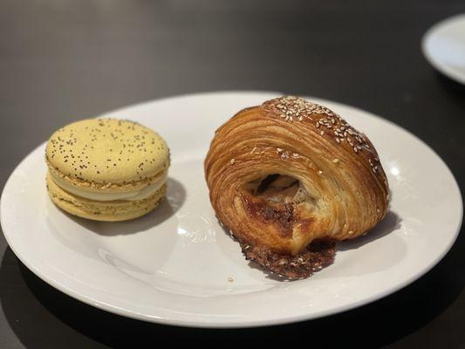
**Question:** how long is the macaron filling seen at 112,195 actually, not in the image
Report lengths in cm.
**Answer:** 4.3 cm

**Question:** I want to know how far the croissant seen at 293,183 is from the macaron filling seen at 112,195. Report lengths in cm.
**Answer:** 7.4 cm

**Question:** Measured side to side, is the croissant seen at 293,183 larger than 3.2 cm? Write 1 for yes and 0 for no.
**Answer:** 1

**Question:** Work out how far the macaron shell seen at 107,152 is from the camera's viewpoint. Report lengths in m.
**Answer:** 0.358 m

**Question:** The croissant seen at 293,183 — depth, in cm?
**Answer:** 36.1 cm

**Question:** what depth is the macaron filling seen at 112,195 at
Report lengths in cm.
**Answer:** 35.5 cm

